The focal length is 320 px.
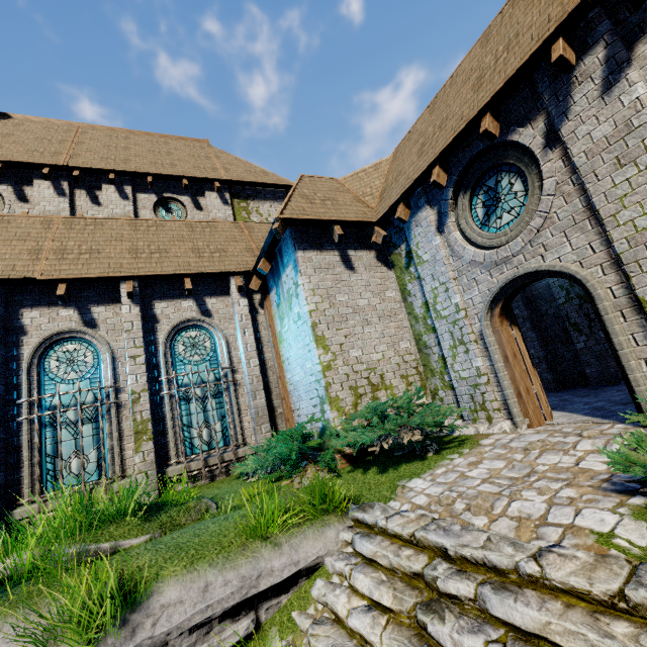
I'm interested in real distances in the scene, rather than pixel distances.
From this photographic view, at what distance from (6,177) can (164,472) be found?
12.2 metres

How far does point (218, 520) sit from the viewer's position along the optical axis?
5262mm

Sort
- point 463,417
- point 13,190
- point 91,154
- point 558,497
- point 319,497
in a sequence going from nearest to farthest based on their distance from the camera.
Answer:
point 558,497 → point 319,497 → point 463,417 → point 13,190 → point 91,154

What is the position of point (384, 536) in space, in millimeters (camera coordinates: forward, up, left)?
(4539, -2986, -858)

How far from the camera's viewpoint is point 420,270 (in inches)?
328

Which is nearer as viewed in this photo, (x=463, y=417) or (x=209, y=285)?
(x=463, y=417)

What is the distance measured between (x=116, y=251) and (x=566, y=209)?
1124 centimetres

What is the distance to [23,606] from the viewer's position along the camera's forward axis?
3.80m

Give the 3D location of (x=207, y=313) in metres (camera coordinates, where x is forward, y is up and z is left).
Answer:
(10.10, 0.30, 3.61)

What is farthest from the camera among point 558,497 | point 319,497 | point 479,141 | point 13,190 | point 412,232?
point 13,190

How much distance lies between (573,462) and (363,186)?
31.5 feet

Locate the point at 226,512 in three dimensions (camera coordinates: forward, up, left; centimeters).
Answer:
(633, -369, 189)

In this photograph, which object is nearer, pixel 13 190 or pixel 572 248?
pixel 572 248

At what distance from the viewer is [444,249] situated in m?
7.62

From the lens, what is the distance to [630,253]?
4.59m

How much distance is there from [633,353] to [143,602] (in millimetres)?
7327

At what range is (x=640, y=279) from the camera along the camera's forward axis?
453 centimetres

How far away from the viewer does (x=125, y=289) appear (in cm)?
899

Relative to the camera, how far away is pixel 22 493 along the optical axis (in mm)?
7285

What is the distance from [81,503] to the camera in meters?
5.41

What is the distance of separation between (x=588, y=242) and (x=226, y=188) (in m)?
14.0

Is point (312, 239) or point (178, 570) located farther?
point (312, 239)

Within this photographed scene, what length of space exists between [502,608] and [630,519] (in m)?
1.44
